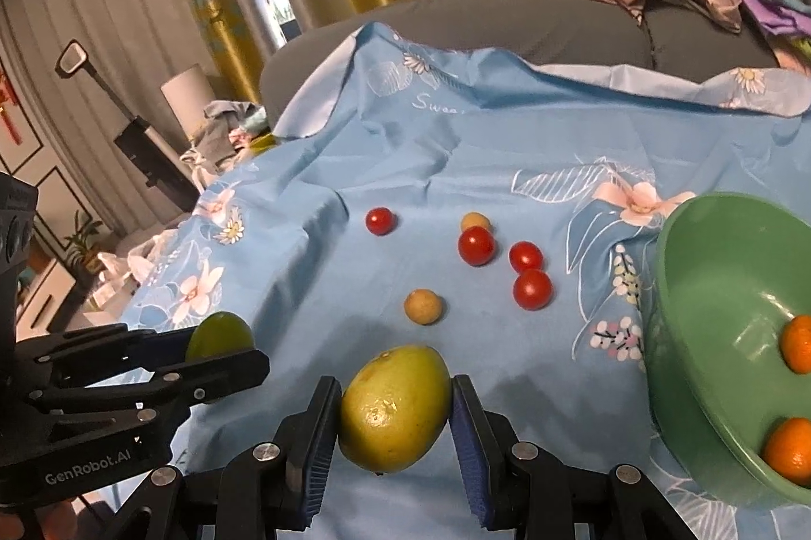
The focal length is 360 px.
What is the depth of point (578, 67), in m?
0.411
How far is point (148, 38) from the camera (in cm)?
86.8
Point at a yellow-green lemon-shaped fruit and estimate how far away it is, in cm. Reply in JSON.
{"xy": [396, 409], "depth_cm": 10.0}
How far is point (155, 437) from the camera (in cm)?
8.6
